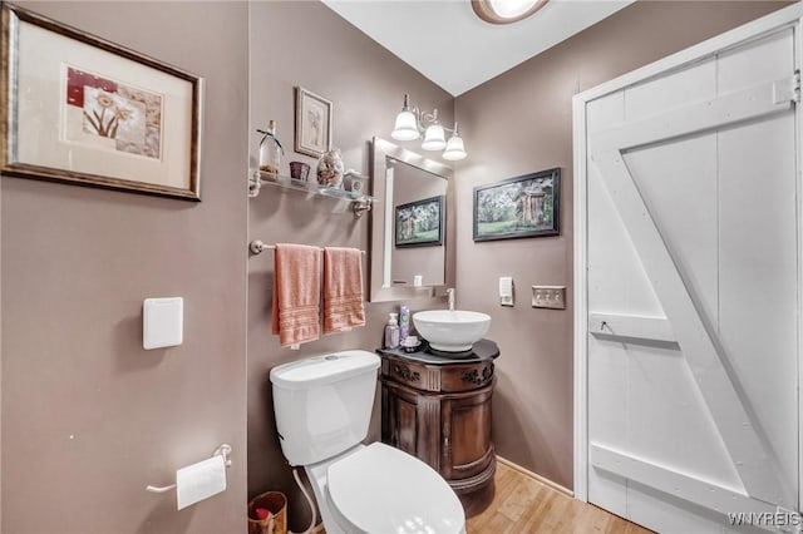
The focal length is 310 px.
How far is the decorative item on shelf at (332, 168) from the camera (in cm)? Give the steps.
Endpoints: (330, 148), (331, 187)
Physical size ≈ 17.3 cm
Size in the image = √((331 - 330)² + (187 - 148)²) = 39 px
Distance = focal length · physical size / size in the image = 310 · 17.3 / 39 = 137.5 cm
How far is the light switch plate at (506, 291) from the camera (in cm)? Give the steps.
Endpoints: (506, 276), (506, 306)
Physical size ≈ 18.8 cm
Size in the image = 306 - 276 = 30 px
Distance = focal length · physical size / size in the image = 310 · 18.8 / 30 = 194.3 cm
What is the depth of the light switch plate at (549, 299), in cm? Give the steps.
Endpoints: (531, 297), (566, 297)
Physical size ≈ 19.9 cm
Size in the image = 566 - 531 = 35 px
Distance = focal length · physical size / size in the image = 310 · 19.9 / 35 = 176.3 cm
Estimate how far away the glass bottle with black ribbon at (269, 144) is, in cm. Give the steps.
Endpoints: (271, 119), (274, 175)
Physical size ≈ 23.4 cm
Size in the image = √((274 - 271)² + (175 - 119)²) = 56 px
Distance = focal length · physical size / size in the image = 310 · 23.4 / 56 = 129.5 cm
